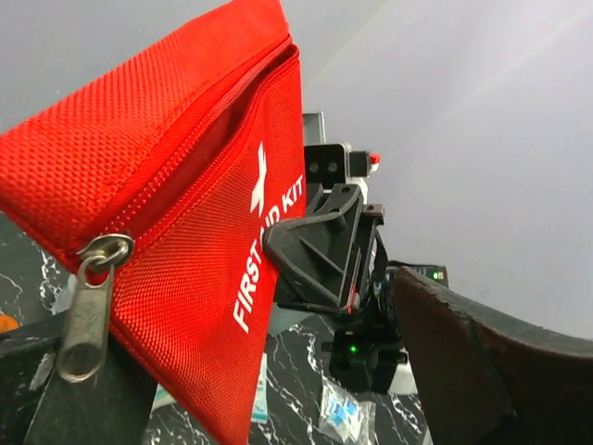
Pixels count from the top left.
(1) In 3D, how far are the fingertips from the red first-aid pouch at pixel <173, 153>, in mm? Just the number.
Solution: 67
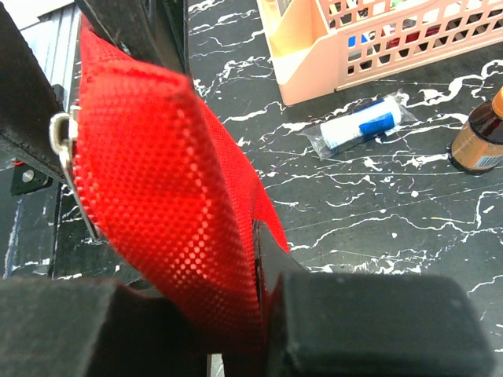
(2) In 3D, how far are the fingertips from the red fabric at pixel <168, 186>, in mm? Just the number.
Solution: 105
